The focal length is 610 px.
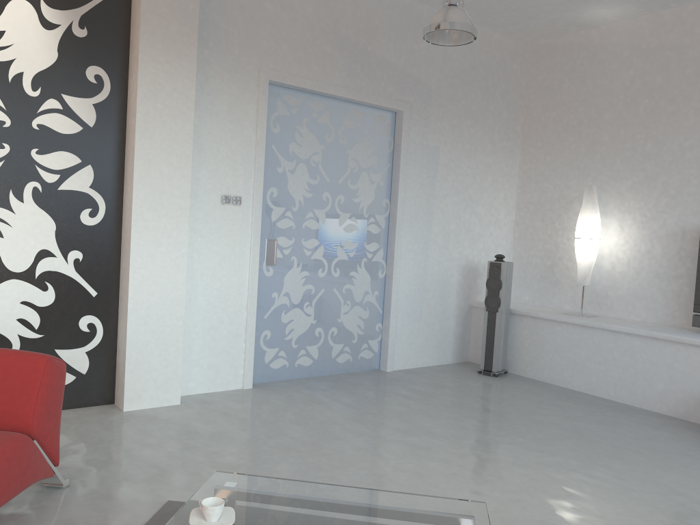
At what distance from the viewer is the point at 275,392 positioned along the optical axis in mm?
4815

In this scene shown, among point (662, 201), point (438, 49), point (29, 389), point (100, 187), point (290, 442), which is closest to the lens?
point (29, 389)

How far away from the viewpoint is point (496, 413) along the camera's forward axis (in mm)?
4605

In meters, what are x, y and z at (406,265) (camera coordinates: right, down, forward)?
(0.55, 0.03, 5.86)

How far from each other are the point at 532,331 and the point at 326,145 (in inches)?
105

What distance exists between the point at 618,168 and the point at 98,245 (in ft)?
15.4

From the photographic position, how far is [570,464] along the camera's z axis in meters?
3.63

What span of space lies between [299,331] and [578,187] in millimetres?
3221

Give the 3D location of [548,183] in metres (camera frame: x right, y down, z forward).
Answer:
(2.12, -0.84, 6.47)

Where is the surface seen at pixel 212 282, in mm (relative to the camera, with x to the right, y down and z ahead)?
(-1052, 155, 4653)

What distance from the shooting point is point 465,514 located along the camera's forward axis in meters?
2.24

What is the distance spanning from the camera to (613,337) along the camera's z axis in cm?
523

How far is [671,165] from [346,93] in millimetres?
2994

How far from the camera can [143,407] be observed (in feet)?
13.8

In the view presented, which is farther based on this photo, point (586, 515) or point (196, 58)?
point (196, 58)

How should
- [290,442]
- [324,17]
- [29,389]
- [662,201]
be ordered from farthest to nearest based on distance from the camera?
[662,201]
[324,17]
[290,442]
[29,389]

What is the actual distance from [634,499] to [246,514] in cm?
216

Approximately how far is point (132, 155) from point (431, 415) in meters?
2.79

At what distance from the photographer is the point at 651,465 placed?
12.2 ft

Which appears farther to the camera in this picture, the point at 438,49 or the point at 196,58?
the point at 438,49

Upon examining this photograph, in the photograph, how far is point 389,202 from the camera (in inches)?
228

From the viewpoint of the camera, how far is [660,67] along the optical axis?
18.2 feet

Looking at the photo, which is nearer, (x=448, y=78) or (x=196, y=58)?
(x=196, y=58)
